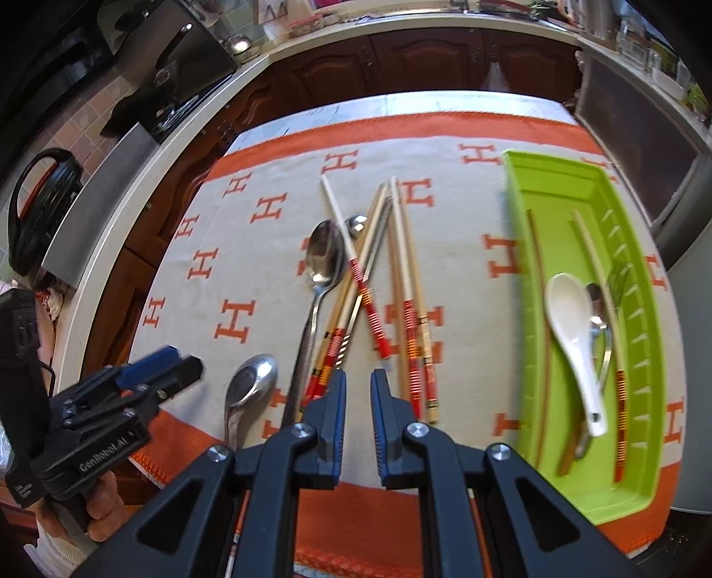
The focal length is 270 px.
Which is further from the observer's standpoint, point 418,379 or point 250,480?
point 418,379

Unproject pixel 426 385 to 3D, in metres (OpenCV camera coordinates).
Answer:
(0.049, 0.056, 0.181)

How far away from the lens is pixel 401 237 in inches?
9.28

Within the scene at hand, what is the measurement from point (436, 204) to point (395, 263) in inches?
3.20

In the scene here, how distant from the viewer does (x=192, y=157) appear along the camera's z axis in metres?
0.457

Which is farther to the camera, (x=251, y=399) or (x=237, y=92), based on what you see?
(x=237, y=92)

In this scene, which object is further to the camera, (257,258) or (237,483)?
(257,258)

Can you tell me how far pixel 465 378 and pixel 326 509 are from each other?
14.4 cm

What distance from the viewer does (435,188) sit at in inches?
10.05

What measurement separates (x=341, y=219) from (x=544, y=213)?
20.6cm

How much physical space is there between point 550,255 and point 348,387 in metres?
0.205

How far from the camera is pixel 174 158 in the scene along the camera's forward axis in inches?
15.74

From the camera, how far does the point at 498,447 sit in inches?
2.59

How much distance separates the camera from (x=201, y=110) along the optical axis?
42.9 centimetres

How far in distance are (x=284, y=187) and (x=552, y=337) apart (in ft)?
1.116

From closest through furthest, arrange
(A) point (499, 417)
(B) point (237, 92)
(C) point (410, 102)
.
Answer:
1. (A) point (499, 417)
2. (C) point (410, 102)
3. (B) point (237, 92)

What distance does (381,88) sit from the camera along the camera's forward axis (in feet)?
2.382

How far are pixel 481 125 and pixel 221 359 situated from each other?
431mm

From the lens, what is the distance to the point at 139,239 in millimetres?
373

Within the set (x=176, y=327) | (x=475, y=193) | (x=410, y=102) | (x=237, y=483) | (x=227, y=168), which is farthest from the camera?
(x=227, y=168)

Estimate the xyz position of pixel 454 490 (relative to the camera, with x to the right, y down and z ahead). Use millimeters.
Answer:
(24, 45, 53)

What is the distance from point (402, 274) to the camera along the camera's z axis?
8.68 inches

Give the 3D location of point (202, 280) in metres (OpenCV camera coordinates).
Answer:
(-0.191, -0.032, 0.299)
